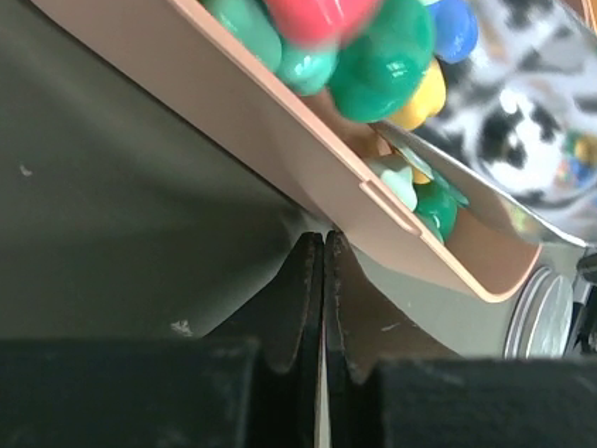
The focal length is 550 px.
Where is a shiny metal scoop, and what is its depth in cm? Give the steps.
Pixel: (536, 137)
Opposite edges: (459, 191), (589, 30)
Apparent size = sqrt((589 - 459)^2 + (191 - 30)^2) = 207 px
True size ≈ 5.1 cm
Distance from the camera = focal length * true size / apparent size = 550 * 5.1 / 207 = 13.6 cm
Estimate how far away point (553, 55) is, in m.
0.133
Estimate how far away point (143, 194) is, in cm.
11.3
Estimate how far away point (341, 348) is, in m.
0.074
